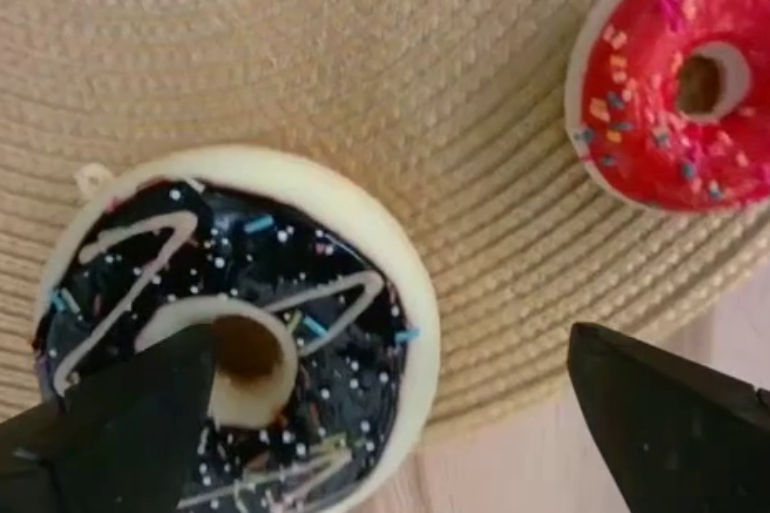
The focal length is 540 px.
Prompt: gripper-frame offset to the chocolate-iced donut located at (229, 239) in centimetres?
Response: 3.2 cm left, 2.6 cm up, 0.7 cm back

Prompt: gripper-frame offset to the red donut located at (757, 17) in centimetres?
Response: 5.8 cm right, 6.3 cm up, 0.5 cm forward

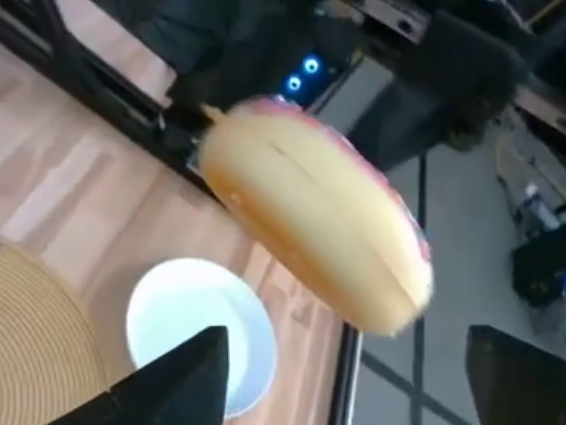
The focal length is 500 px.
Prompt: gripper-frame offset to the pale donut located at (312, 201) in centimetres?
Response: 1.1 cm left, 2.9 cm up, 2.1 cm forward

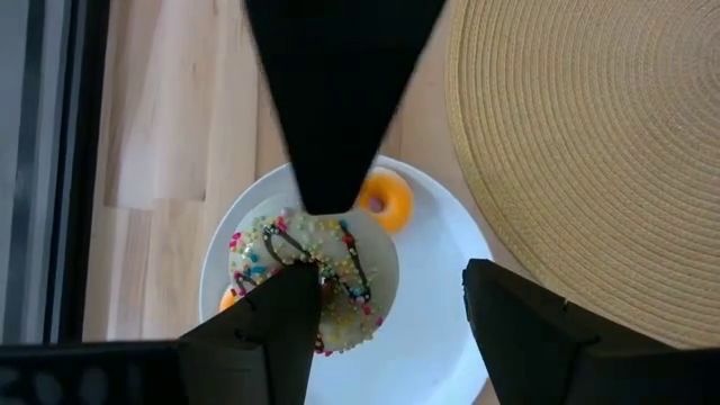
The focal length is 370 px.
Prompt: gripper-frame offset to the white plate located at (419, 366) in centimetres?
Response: 2.7 cm right, 12.6 cm down, 9.3 cm forward

